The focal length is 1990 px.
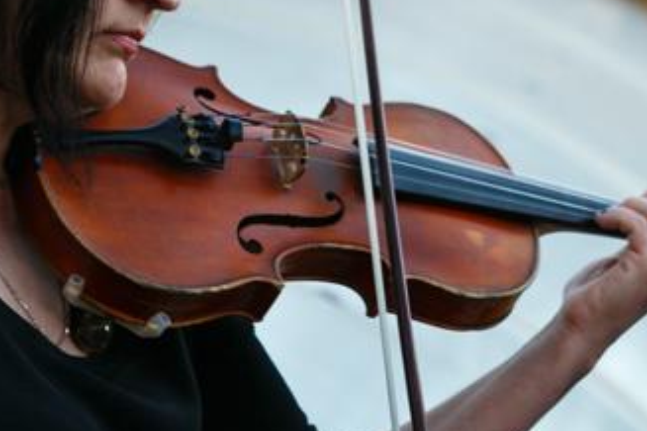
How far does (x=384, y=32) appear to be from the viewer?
430 centimetres

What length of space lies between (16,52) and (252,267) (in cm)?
35

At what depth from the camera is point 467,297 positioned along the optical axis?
206 centimetres

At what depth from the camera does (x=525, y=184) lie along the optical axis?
2205 mm

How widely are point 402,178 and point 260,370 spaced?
265mm

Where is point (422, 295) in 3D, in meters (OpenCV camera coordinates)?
(0.10, 0.08, 2.06)

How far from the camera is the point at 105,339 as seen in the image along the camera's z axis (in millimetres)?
1773

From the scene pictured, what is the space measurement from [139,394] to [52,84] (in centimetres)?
29

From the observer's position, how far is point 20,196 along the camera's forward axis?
1811mm

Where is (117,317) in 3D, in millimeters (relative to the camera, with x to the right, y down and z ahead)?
(-183, 90, 1786)

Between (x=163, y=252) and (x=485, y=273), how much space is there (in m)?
0.41

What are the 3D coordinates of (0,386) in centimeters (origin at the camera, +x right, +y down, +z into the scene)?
(-26, 14, 163)

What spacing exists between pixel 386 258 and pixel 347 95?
1.34m

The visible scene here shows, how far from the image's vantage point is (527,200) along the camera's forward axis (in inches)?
86.2

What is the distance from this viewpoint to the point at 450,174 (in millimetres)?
2168

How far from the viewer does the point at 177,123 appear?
202 centimetres

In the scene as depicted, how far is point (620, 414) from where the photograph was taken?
290 centimetres
